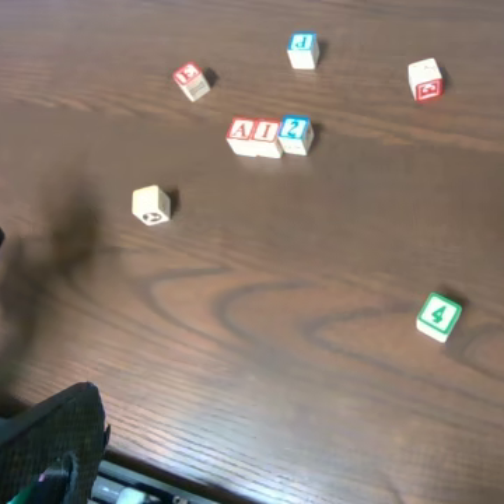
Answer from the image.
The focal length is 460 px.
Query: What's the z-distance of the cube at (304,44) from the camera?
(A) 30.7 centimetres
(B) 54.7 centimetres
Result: (B) 54.7 centimetres
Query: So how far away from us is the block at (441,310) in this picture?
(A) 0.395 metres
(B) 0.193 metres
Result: (A) 0.395 metres
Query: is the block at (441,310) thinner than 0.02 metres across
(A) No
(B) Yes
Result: (A) No
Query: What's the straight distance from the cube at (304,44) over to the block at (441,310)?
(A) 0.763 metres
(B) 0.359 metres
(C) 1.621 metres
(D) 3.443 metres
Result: (B) 0.359 metres
